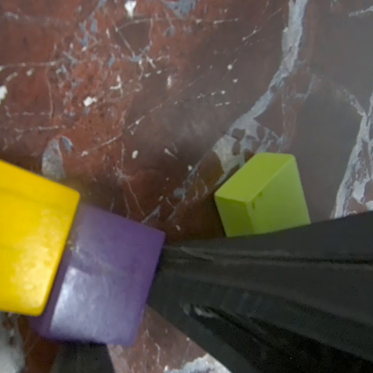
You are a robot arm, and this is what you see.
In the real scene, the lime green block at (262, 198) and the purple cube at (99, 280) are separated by 67 millimeters, point to point.
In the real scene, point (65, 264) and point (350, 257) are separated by 67 millimeters, point to point.
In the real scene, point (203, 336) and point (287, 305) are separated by 29 millimeters, point to point.
